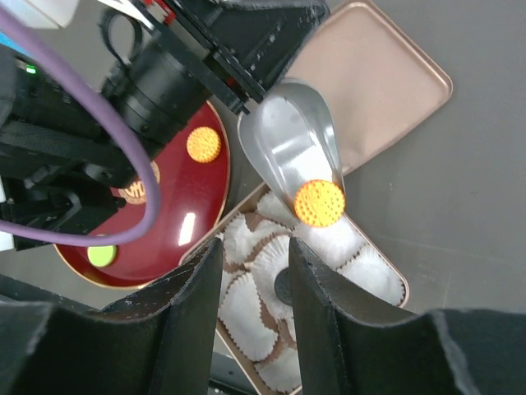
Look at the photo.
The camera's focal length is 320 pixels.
<question>Tell me how wide the orange cookie at pixel (320, 199) is. I need it in millimetres.</question>
<answer>46 millimeters.</answer>
<question>the depth at the orange cookie at pixel (320, 199), in millimetres?</question>
<answer>300 millimeters.</answer>
<question>I'm trying to tell which is farther from the camera, the metal scoop or the red plate.</question>
<answer>The red plate.</answer>
<question>What's the straight distance from the metal scoop at pixel (288, 139) over to the orange cookie at pixel (320, 199), in millimetres?</question>
<answer>63 millimeters.</answer>
